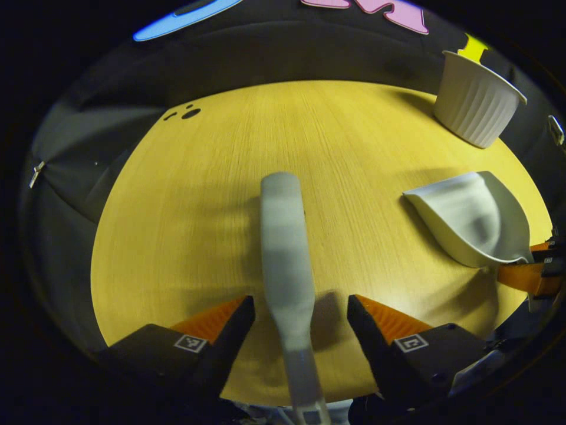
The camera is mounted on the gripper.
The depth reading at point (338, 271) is 7.1 inches.
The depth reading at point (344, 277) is 6.9 inches.
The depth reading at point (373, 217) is 8.1 inches.
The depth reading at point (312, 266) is 7.3 inches.
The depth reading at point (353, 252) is 7.4 inches.
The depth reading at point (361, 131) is 11.5 inches.
